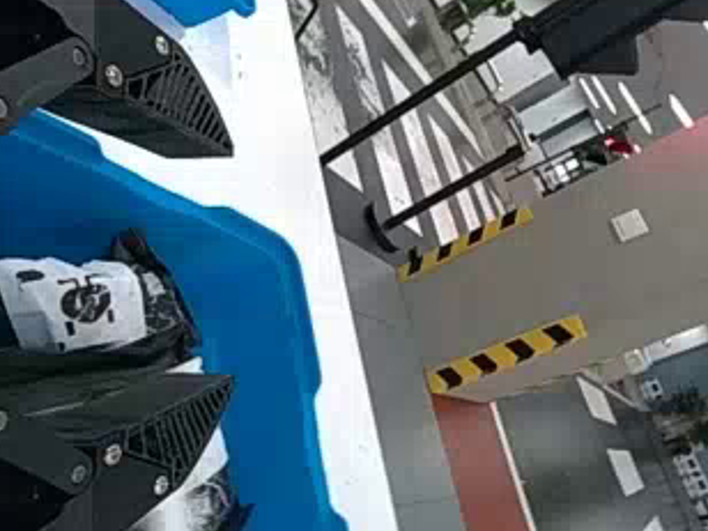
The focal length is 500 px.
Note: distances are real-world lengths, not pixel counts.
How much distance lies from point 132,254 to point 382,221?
269.1 centimetres

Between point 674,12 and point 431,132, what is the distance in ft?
11.726

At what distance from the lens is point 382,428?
6.406 ft

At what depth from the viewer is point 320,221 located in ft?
2.068

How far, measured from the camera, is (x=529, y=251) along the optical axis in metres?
2.359

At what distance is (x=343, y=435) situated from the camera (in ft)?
1.534

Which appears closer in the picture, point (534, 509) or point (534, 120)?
point (534, 509)

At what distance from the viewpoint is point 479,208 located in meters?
5.520

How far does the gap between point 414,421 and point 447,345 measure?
1.458 ft

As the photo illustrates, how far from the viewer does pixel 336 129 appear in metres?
3.016

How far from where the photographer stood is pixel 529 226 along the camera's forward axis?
2.406 metres

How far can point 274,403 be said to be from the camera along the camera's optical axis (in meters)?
0.349

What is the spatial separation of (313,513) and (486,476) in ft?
8.686

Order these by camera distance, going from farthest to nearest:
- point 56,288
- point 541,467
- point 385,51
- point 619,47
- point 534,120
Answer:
1. point 534,120
2. point 385,51
3. point 541,467
4. point 619,47
5. point 56,288

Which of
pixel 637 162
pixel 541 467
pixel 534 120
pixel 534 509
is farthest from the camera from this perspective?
pixel 534 120

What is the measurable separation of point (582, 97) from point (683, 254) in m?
8.631

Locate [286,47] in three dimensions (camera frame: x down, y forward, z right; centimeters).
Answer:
(-33.8, 77.9, -10.3)

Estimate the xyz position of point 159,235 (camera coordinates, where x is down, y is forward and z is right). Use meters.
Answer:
(-0.019, 0.335, -0.124)

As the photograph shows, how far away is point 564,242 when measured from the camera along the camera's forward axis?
2.274 meters

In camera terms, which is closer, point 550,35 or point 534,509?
point 550,35

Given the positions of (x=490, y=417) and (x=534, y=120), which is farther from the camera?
(x=534, y=120)

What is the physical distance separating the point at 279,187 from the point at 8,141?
34.1cm

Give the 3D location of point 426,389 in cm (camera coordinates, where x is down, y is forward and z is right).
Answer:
(61.2, 244.0, 35.9)
